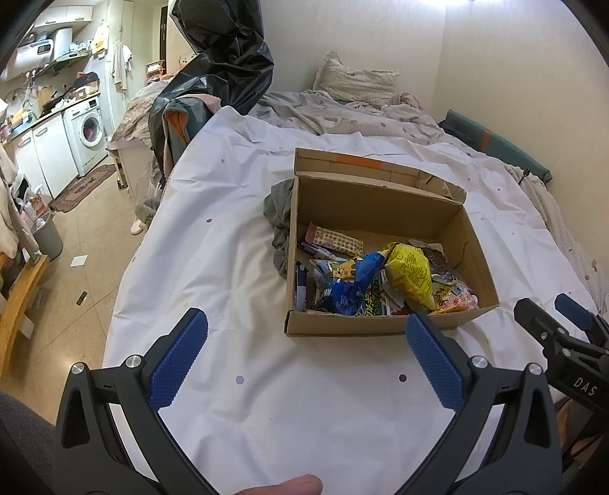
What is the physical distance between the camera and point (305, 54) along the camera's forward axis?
119.2cm

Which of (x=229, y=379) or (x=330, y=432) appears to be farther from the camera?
(x=229, y=379)

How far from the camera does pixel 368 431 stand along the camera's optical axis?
0.618ft

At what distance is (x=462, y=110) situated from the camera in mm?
1221

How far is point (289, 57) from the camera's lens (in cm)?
119.5

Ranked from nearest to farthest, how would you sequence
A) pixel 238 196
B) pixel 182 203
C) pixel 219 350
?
pixel 219 350, pixel 182 203, pixel 238 196

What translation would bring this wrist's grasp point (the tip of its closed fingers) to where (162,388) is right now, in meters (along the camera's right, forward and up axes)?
(-0.050, -0.071, -0.016)

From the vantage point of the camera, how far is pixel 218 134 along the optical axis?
0.502m

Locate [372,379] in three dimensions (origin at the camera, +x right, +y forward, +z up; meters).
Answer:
(0.080, 0.239, -0.161)

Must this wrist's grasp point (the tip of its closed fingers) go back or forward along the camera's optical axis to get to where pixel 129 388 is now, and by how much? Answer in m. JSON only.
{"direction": "back", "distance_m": 0.083}

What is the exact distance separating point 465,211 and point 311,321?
303mm

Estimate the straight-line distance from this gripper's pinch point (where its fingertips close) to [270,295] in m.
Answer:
0.195

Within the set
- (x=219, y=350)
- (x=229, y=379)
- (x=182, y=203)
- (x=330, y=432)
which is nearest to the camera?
(x=330, y=432)

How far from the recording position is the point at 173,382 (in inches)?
2.63

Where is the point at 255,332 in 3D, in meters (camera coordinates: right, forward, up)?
(-0.062, 0.270, -0.109)

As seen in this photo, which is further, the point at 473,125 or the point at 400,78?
the point at 400,78

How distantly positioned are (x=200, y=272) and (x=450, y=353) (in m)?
0.334

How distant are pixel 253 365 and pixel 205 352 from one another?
2.38 inches

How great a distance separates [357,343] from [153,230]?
362 millimetres

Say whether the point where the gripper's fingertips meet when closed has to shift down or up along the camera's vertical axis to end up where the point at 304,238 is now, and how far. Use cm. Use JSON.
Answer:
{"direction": "up", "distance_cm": 4.4}

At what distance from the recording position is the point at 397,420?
19.7 cm

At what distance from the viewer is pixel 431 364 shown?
0.076m

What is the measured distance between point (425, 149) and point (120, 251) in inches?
59.87

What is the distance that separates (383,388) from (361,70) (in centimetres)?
176.0

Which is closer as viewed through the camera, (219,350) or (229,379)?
(229,379)

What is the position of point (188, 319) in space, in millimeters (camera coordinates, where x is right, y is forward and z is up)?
(-51, 90, -33)

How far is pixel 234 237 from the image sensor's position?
38.3cm
